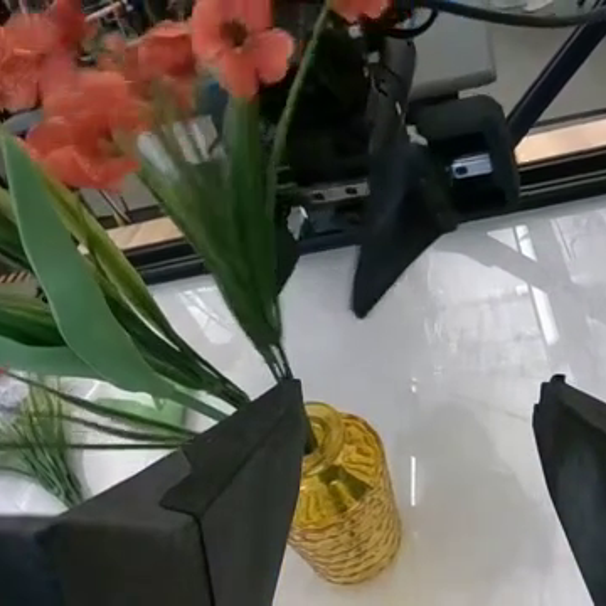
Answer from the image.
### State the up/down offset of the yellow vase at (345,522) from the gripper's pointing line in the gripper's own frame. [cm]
Down by 13.3 cm

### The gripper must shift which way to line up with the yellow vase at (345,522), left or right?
Left

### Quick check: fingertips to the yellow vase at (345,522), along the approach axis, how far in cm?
11.7 cm

